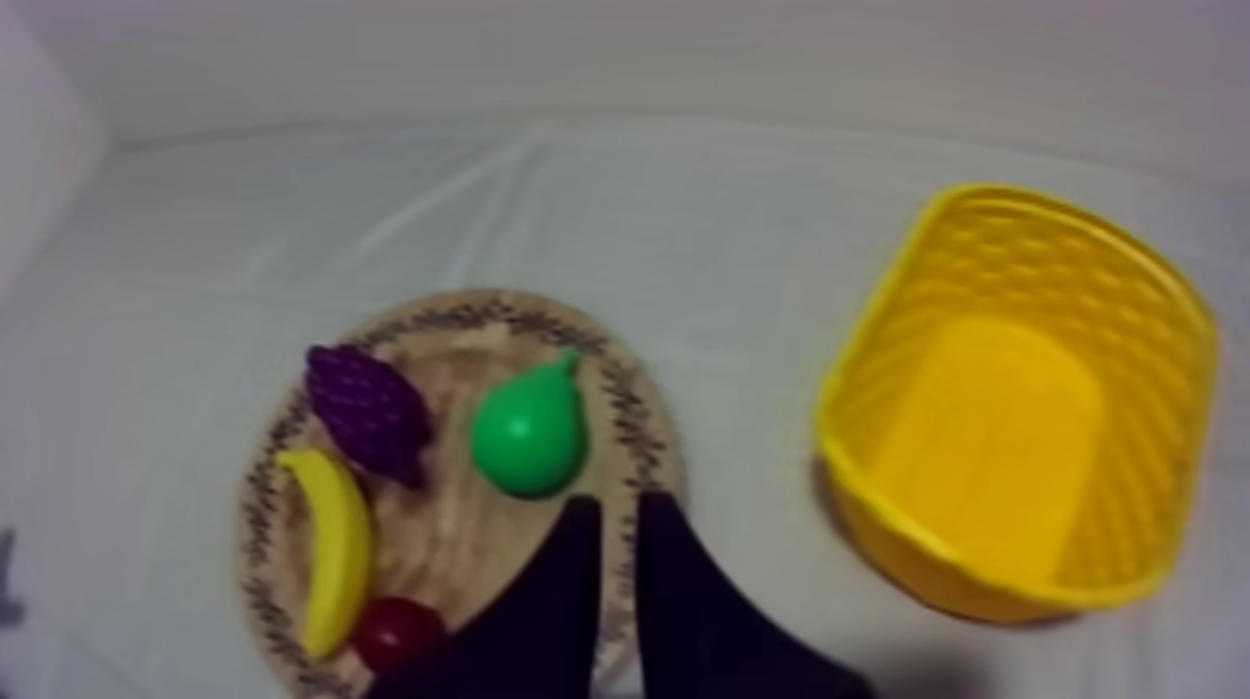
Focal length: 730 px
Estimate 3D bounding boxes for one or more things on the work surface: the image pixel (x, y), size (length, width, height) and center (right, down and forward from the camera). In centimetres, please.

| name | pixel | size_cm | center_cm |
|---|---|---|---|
| yellow plastic basket | [1012, 426] | [22.4, 18.6, 11.0] | [20.7, 3.3, 33.5] |

